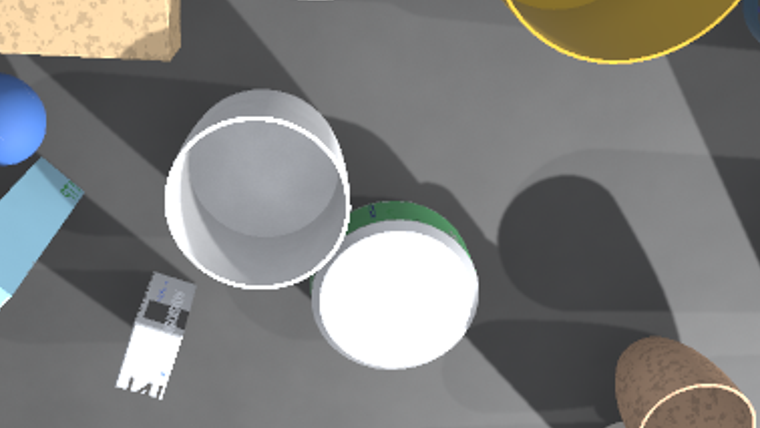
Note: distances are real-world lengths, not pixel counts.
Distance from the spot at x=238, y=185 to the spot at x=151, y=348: 9 centimeters
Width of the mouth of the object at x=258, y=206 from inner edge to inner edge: 8 centimeters
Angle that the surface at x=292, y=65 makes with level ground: 0°
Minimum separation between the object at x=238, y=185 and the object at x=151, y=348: 4 centimeters
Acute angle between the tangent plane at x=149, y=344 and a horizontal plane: 0°
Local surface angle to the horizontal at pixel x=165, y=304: 90°
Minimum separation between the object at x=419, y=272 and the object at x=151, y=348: 6 centimeters
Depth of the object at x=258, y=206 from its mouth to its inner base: 5 centimeters
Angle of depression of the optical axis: 68°
